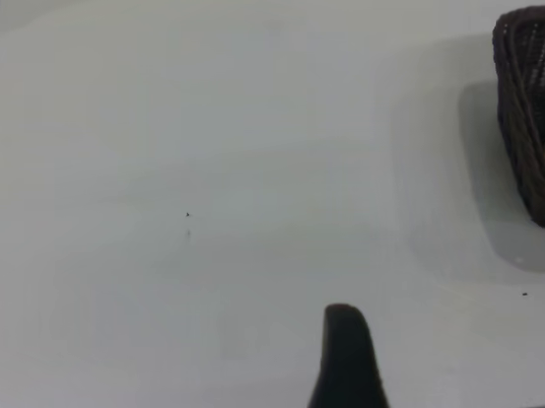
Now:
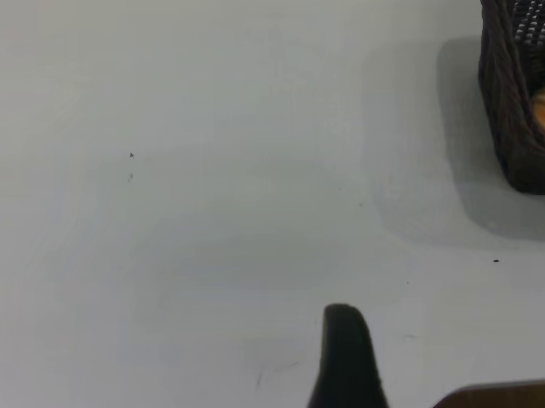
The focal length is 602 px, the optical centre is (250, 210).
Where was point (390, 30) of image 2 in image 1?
[412, 79]
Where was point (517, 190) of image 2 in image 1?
[540, 226]
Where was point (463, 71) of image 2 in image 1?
[483, 114]
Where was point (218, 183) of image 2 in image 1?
[265, 236]
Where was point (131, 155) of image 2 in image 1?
[186, 214]
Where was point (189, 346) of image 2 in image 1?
[251, 387]
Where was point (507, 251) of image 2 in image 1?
[534, 285]
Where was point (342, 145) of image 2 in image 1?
[375, 192]
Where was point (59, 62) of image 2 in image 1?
[116, 132]
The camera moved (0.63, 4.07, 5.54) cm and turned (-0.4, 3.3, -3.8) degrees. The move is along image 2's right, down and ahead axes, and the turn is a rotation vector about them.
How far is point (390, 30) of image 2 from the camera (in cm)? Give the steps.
Match in image 1: (412, 79)
Lens distortion: small
With the camera's turn undone = (412, 79) rotated by (0.4, -3.3, 3.8) degrees = (384, 86)
Shift in y = 86 - 30 = 56 px
Pixels from centre = 86 - 210 = -124 px
Depth = (focal length * move down - pixels from centre * move ahead) / shift = (602 * 4.07 - (-124) * 5.54) / 56 = (2450.14 - (-686.96)) / 56 = 3137.1 / 56 = 56.0 cm
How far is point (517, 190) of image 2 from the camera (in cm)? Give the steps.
Match in image 1: (540, 226)
Lens distortion: small
With the camera's turn undone = (540, 226) rotated by (0.4, -3.3, 3.8) degrees = (497, 239)
Shift in y = 239 - 190 = 49 px
Pixels from centre = 239 - 210 = 29 px
Depth = (focal length * move down - pixels from centre * move ahead) / shift = (602 * 4.07 - 29 * 5.54) / 49 = (2450.14 - 160.66) / 49 = 2289.48 / 49 = 46.7 cm
